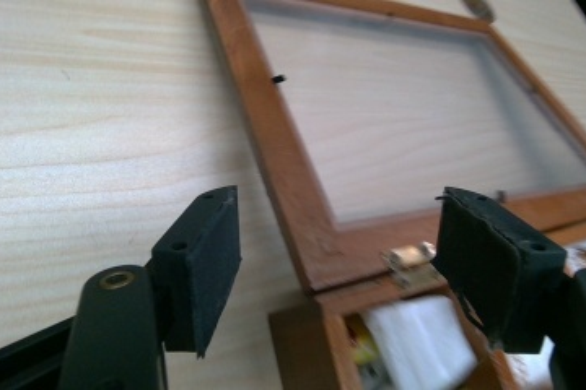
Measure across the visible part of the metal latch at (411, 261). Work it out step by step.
Actual span ≈ 1.6 cm
Edge pixels: (406, 246), (420, 288)
Span in the image = √((420 - 406)² + (288 - 246)²) = 44 px
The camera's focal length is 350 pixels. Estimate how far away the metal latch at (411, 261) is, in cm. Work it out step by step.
Distance from the camera = focal length × actual span / span in the image = 350 × 1.6 / 44 = 12.7 cm
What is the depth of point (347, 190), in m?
0.194
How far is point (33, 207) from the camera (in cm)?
13.0
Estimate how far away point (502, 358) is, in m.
0.129
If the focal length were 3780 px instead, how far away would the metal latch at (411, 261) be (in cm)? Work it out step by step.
Distance from the camera = focal length × actual span / span in the image = 3780 × 1.6 / 44 = 137.5 cm
